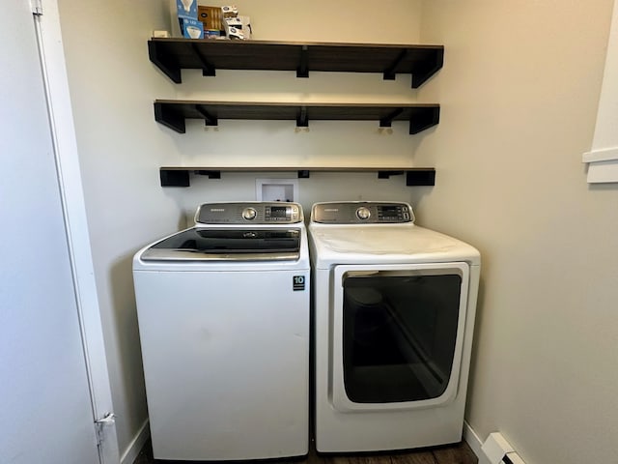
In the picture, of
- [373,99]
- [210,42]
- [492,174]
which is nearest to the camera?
[492,174]

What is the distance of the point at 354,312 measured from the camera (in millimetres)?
1063

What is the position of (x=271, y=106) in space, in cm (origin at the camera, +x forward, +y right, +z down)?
(152, -21, -72)

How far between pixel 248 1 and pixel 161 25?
0.55m

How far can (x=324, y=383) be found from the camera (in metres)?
1.12

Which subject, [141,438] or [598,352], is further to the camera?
[141,438]

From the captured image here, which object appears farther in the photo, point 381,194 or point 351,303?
point 381,194

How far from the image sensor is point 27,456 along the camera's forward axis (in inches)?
29.0

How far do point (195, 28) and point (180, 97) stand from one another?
0.43 meters

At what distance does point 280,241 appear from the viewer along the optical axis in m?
1.24

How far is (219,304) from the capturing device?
102 centimetres

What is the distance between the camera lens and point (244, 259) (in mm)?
1018

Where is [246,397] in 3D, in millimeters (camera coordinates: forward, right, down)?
(1097, -260, 690)

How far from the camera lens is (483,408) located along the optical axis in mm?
1167

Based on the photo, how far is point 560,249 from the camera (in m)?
0.82

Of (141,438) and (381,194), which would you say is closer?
(141,438)

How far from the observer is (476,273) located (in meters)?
1.08

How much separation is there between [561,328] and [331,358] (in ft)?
2.57

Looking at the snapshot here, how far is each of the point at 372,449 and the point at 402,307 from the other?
2.28 ft

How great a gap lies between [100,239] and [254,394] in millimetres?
862

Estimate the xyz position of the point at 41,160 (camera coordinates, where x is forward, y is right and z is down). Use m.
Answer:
(0.78, -0.79, -0.21)

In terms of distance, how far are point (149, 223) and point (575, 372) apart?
1773 mm

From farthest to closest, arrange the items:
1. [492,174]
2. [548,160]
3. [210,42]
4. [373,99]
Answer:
[373,99] > [210,42] > [492,174] > [548,160]
